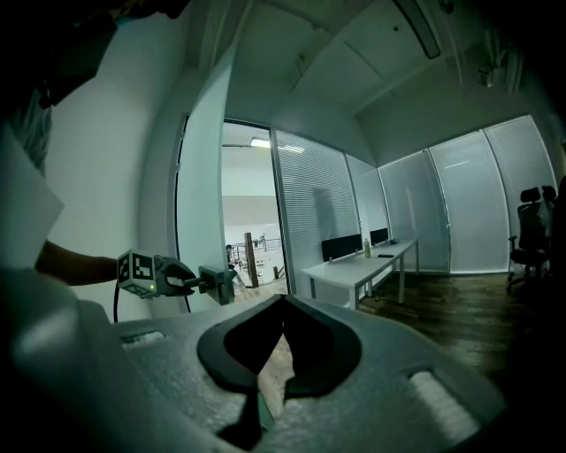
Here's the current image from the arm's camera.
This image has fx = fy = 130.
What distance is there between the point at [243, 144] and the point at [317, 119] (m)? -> 1.939 meters.
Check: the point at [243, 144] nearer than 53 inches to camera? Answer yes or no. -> No.
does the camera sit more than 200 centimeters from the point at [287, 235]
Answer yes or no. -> No.
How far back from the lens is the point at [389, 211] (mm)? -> 2325 millimeters.
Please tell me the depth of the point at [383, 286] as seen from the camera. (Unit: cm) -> 191.9 centimeters.
